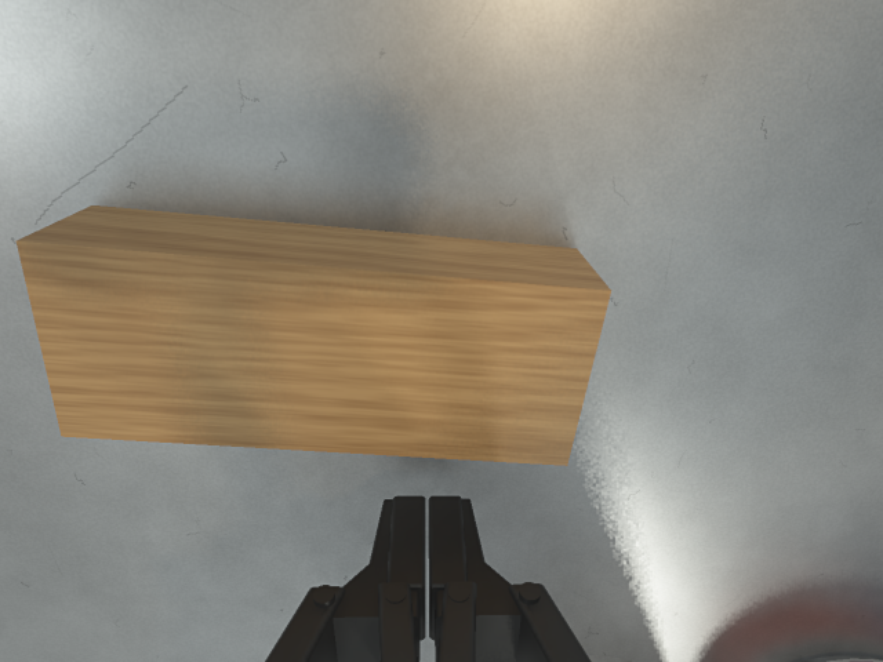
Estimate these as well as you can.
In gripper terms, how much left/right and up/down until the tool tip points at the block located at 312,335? Left by 2.3 cm and up by 6.2 cm
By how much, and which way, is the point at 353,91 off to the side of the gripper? Left by 1.4 cm
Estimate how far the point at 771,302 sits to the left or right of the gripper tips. Right by 8.9 cm
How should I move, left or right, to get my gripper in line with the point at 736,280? Right
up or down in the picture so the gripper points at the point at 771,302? Up
